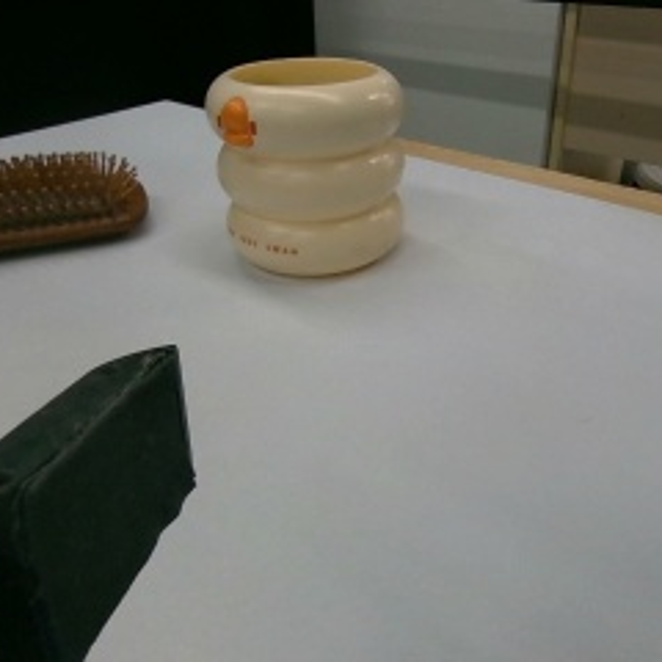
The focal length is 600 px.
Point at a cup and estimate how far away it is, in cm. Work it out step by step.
Position in the image: (304, 166)
Opposite edges: (219, 170), (401, 163)
Size in pixels = sqrt((401 - 219)^2 + (170 - 163)^2) = 182 px
Actual size ≈ 9.5 cm
Depth = focal length * actual size / size in pixels = 600 * 9.5 / 182 = 31.3 cm
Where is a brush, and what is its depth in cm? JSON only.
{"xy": [20, 205], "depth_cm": 35.5}
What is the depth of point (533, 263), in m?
0.345
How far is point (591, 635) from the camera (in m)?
0.162
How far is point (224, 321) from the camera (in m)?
0.295
